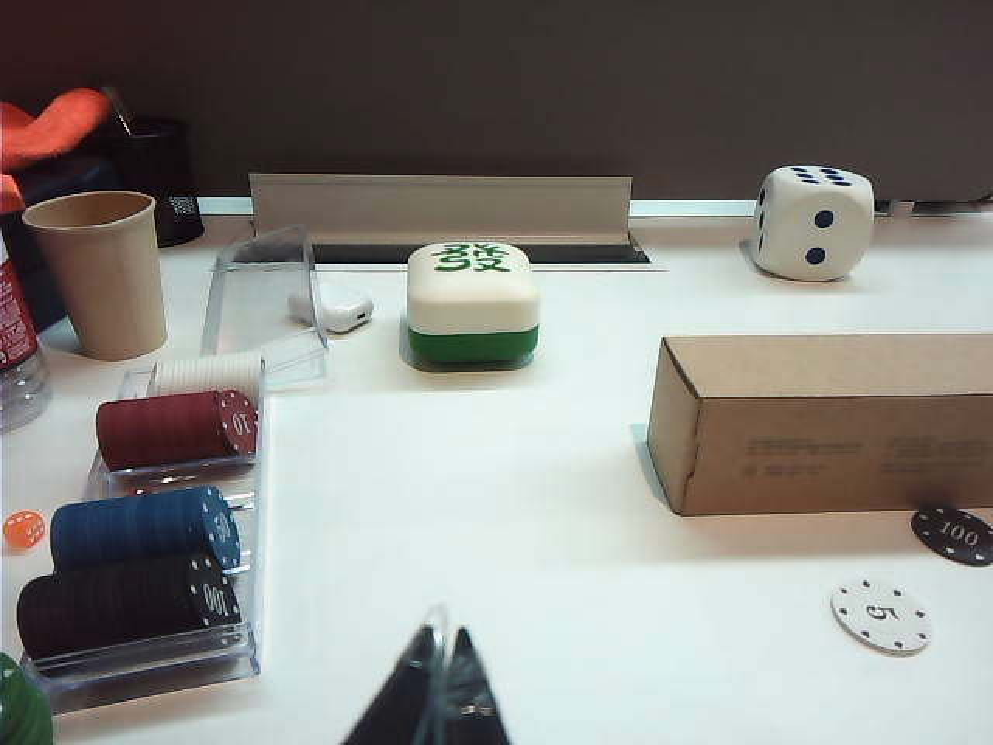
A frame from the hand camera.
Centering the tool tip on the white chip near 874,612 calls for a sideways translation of 15.9 centimetres to the right.
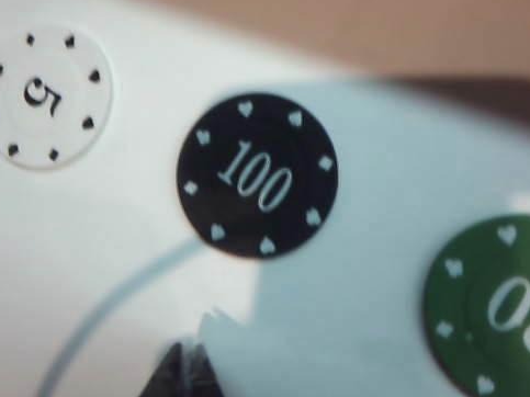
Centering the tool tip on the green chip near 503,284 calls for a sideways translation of 6.3 centimetres to the right.
